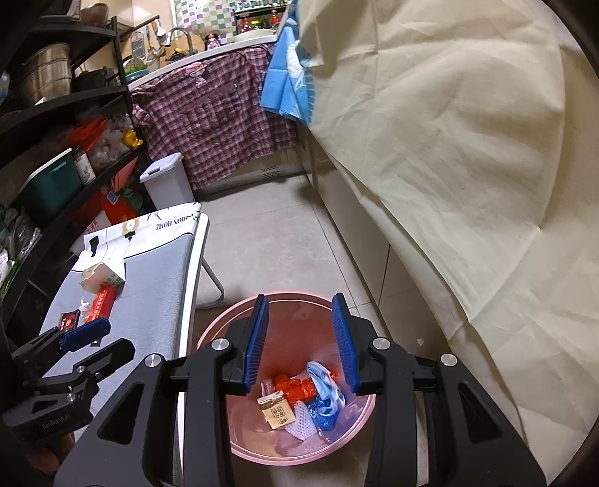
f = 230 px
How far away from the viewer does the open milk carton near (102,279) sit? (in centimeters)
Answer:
31.5 cm
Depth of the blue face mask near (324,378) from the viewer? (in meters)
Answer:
0.403 m
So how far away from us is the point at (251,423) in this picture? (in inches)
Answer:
13.5 in
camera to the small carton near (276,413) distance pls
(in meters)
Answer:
0.360 m
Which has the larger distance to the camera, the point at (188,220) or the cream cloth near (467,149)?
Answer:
the point at (188,220)
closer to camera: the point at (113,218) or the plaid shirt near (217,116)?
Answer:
the point at (113,218)
